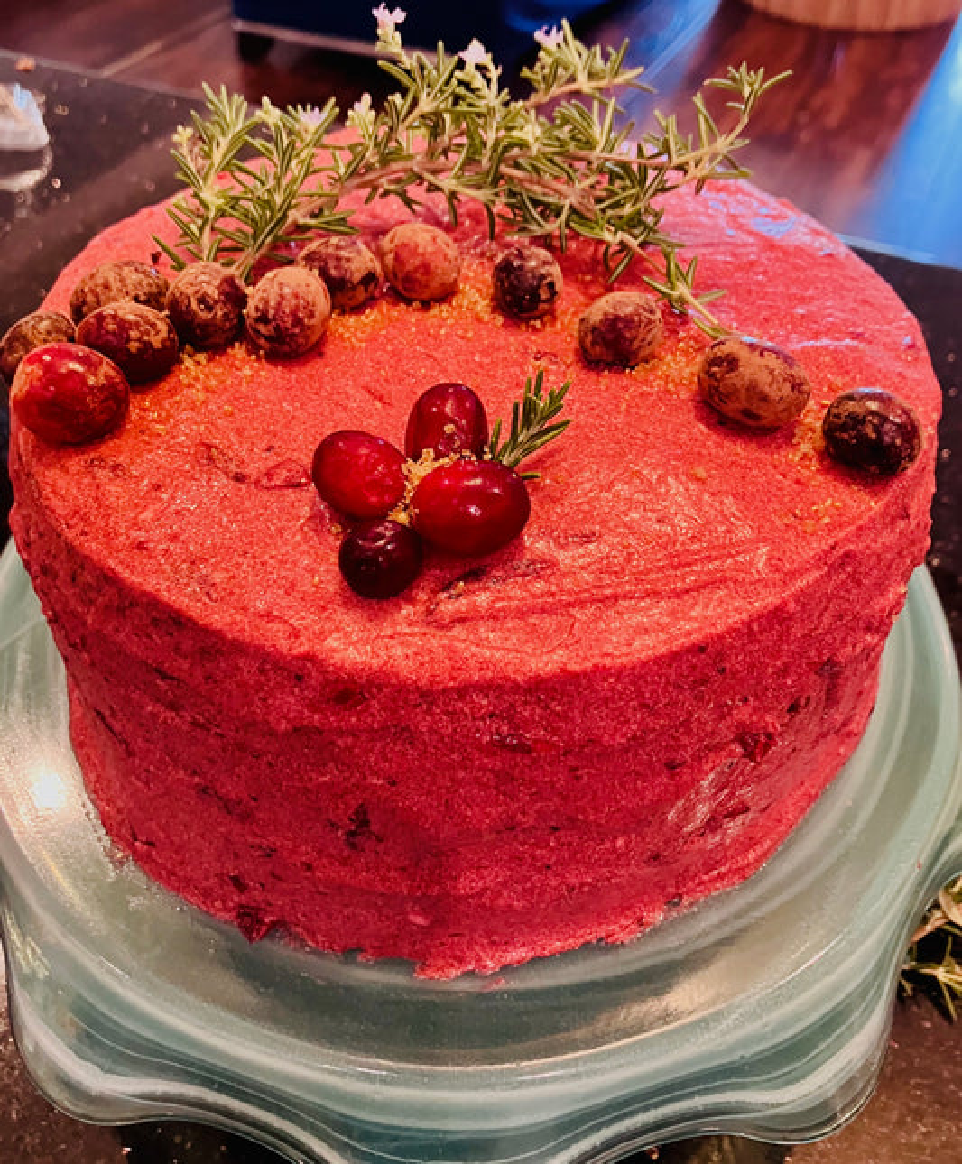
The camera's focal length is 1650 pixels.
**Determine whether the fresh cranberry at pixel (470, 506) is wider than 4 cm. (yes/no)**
no

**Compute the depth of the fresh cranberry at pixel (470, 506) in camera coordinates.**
The fresh cranberry at pixel (470, 506) sits about 0.307 m away.

